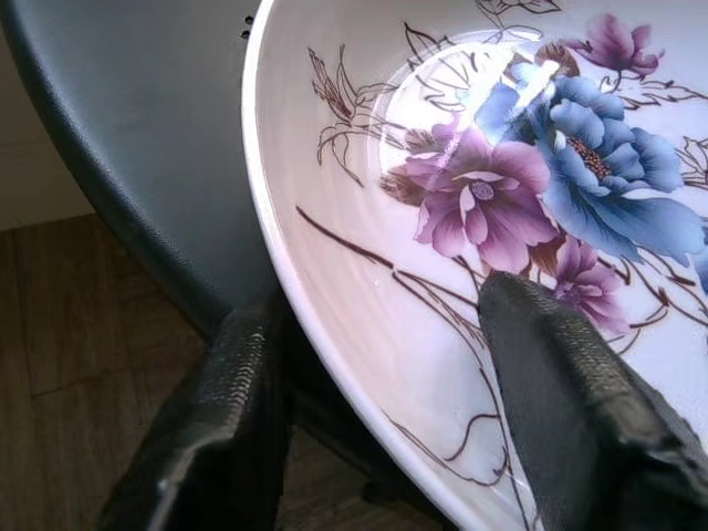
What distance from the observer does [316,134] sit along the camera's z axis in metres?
0.119

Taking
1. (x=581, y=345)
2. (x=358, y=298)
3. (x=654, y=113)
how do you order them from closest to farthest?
1. (x=581, y=345)
2. (x=358, y=298)
3. (x=654, y=113)

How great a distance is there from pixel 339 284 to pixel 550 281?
0.061 m

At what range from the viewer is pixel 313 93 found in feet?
0.393

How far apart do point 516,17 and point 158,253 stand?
0.448ft

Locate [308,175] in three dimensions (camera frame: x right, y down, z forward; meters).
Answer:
(-0.012, -0.022, 0.113)

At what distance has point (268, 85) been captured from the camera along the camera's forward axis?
0.102 m

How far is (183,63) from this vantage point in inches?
5.31

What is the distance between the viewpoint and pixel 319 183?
0.115 m

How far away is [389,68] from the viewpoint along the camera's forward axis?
0.460ft

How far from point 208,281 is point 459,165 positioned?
8.0 centimetres

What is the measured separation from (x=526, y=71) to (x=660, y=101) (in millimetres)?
48

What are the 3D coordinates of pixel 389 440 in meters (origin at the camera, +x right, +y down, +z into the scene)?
(0.005, 0.027, 0.067)

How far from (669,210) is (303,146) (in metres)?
0.113

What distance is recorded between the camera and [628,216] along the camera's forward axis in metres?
0.135

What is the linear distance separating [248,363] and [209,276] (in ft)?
0.140

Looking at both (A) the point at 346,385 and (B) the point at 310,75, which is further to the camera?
(B) the point at 310,75

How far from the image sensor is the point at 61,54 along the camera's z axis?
0.131 metres

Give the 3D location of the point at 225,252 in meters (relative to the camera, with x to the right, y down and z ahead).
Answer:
(-0.031, -0.002, 0.108)

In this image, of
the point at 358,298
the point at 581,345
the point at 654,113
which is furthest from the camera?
the point at 654,113

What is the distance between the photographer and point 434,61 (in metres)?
0.146

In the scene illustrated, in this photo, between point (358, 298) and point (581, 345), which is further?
point (358, 298)

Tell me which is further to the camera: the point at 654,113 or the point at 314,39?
the point at 654,113
